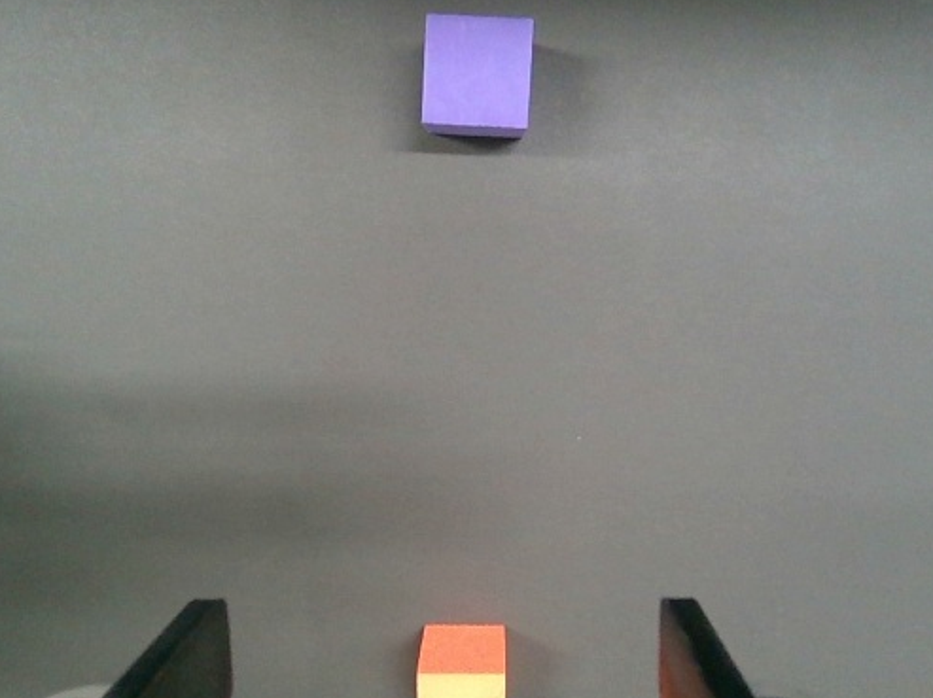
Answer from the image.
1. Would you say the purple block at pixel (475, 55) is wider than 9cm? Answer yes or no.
No
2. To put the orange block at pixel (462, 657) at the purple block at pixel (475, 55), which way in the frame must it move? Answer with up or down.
Up
